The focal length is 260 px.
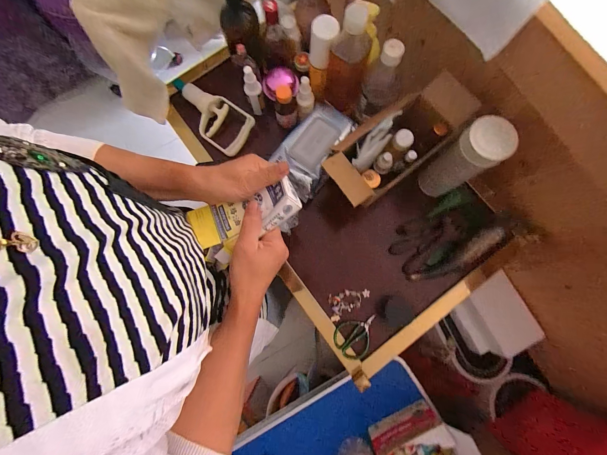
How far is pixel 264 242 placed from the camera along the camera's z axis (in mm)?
323

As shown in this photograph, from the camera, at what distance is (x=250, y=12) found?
19.22 inches

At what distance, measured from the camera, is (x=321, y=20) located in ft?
1.360

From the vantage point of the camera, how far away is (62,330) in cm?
14.1

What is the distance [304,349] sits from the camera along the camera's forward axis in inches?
49.37

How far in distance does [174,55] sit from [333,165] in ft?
1.531

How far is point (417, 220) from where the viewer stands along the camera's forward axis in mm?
534

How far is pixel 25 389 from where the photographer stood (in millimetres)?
120

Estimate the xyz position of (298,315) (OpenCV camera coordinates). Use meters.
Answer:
(-0.025, 0.456, 1.359)

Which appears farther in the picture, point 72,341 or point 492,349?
point 492,349

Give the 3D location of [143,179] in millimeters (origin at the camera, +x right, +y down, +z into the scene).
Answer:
(-194, -59, 316)

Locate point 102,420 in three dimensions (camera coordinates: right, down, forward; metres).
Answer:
(-0.105, 0.101, 0.136)

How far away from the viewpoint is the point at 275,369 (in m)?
1.194

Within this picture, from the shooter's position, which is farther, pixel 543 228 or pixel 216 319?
pixel 543 228

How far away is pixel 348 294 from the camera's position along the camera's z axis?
50.3 cm

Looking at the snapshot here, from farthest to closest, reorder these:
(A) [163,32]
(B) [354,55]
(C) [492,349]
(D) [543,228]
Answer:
(C) [492,349] → (A) [163,32] → (D) [543,228] → (B) [354,55]

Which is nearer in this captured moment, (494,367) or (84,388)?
(84,388)

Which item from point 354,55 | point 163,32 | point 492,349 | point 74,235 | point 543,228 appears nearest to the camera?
point 74,235

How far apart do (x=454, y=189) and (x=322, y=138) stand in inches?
10.76

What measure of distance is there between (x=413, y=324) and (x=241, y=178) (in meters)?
0.410

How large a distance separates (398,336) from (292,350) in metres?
0.891

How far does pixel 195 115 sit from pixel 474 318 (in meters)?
0.869
